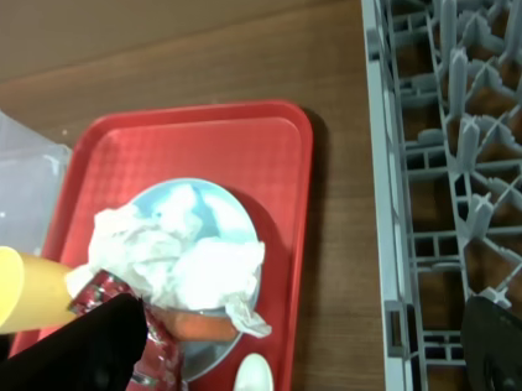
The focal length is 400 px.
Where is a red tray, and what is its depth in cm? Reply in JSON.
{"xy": [239, 145], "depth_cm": 41.5}
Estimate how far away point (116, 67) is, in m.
0.531
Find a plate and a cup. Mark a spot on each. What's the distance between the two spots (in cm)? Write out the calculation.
Plate: at (223, 215), depth: about 38.3 cm
Cup: at (27, 293), depth: about 34.3 cm
Offset across the image: about 17.4 cm
Depth offset = 38.3 - 34.3 = 4.0 cm
Distance = sqrt(offset across the image^2 + depth offset^2) = sqrt(17.4^2 + 4.0^2) = 17.9 cm
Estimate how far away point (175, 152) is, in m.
0.440
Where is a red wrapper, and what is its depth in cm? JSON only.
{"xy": [157, 368], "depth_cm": 31.9}
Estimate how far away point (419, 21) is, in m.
0.383
